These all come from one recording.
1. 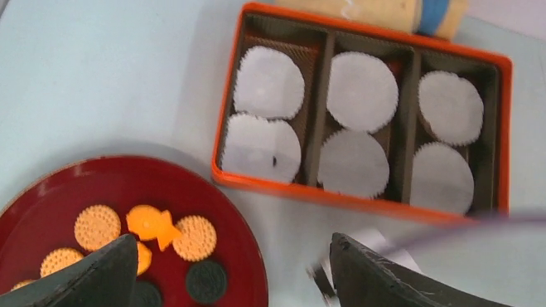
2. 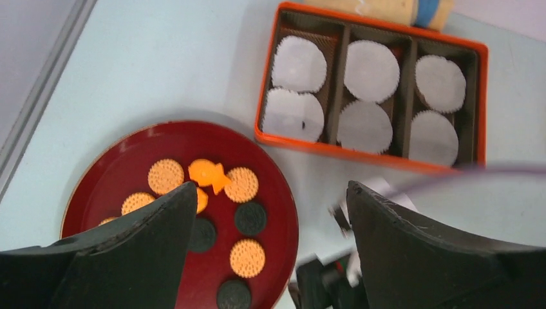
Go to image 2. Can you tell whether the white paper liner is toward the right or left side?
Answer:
Right
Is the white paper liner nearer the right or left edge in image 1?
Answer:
Right
